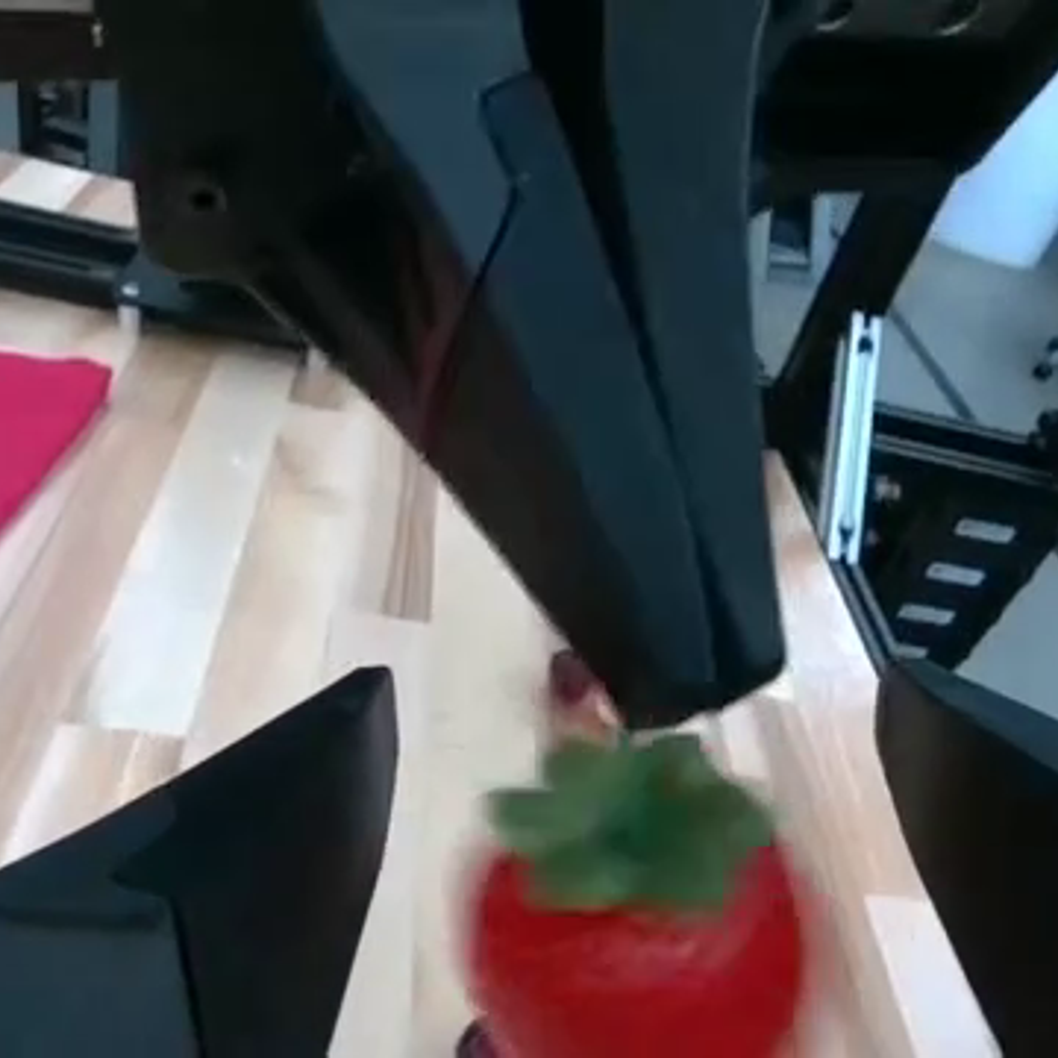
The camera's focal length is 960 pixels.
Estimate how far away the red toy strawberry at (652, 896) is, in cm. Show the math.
Real size ~ 2.9 cm
Endpoints: (477, 896), (792, 896)
Size in pixels = 792 - 477 = 315 px
Distance from the camera = focal length * real size / size in pixels = 960 * 2.9 / 315 = 8.8 cm
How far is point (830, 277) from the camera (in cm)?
58.7
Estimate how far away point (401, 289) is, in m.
0.093
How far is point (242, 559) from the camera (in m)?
0.427
